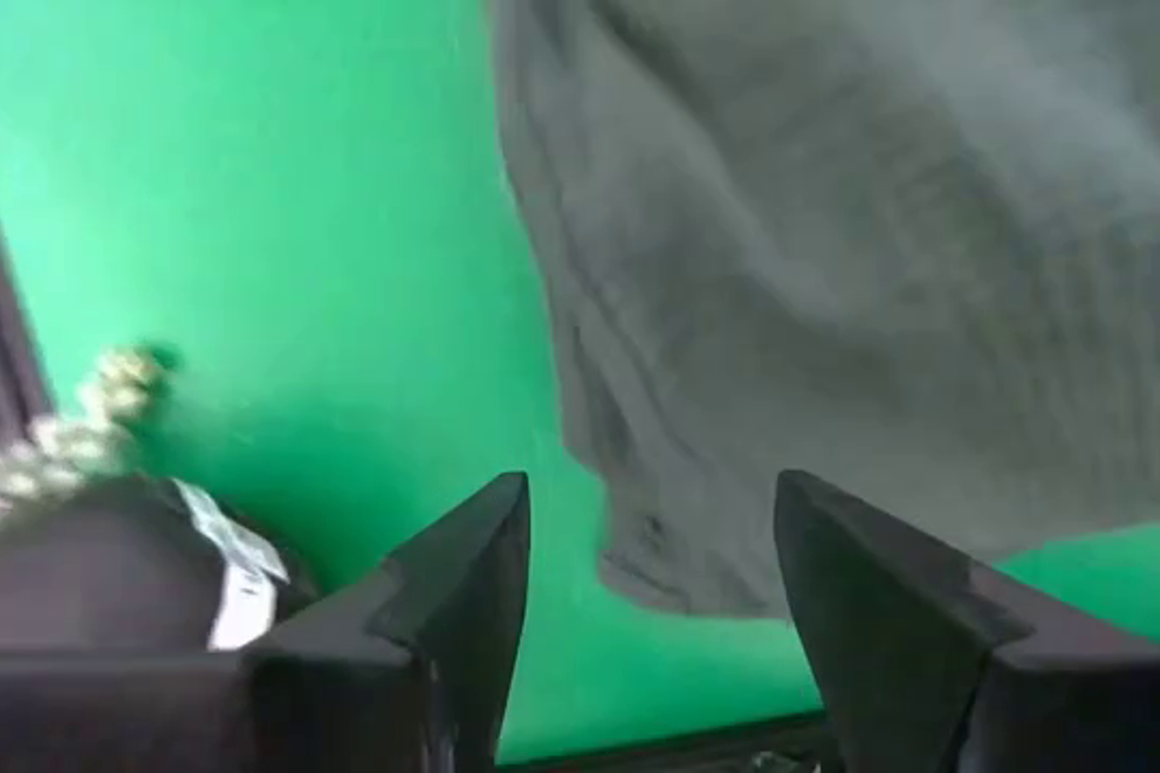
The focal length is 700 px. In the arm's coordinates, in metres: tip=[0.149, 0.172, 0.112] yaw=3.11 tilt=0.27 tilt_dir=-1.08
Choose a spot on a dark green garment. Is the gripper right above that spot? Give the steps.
Dark green garment: pixel (901, 213)
Going straight down, the gripper lands at: (679, 402)
Gap right in the picture ≈ 0.062 m
Gap up in the picture ≈ 0.057 m
Picture right, in the arm's axes = (cos(yaw), sin(yaw)) = (cos(3.11), sin(3.11)) = (-1.000, 0.032)
Picture up, in the arm's axes = (-sin(yaw), cos(yaw)) = (-0.032, -1.000)
Move = gap right × picture right + gap up × picture up = 0.062 × (-1.000, 0.032) + 0.057 × (-0.032, -1.000) = (-0.064, -0.055) m
Goal = tip + move = (0.149, 0.172) + (-0.064, -0.055) = (0.085, 0.117) m
Distance to move = √((-0.064)² + (-0.055)²) = 0.084 m
Lined up (within 0.02 m)? 0.084 ≥ 0.02, so no
